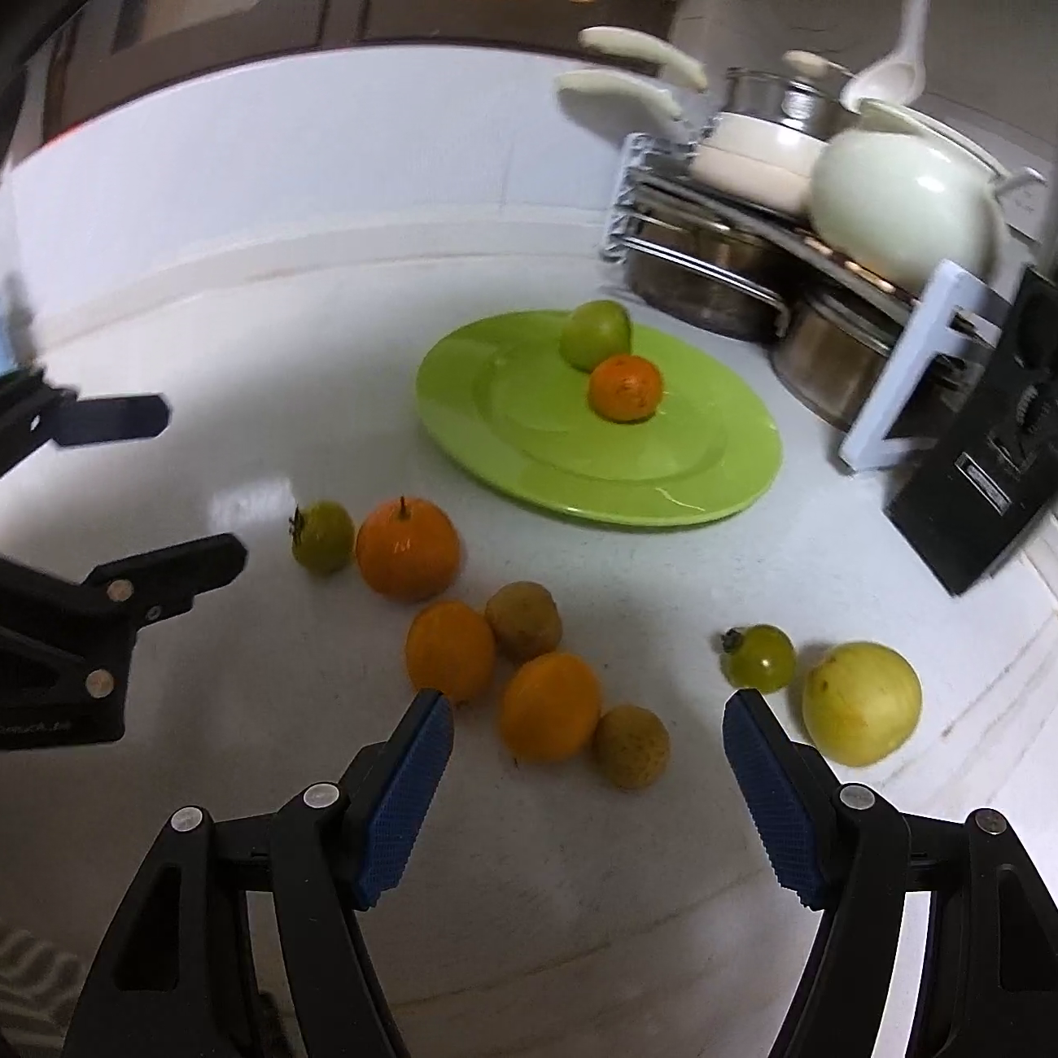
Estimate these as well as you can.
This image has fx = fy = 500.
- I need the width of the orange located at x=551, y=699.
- I'd put it at 3.1 centimetres.
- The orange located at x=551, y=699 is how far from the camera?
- Close to 15.0 centimetres.
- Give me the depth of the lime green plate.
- The depth is 28.4 centimetres.
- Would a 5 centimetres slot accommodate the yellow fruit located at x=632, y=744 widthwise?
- Yes
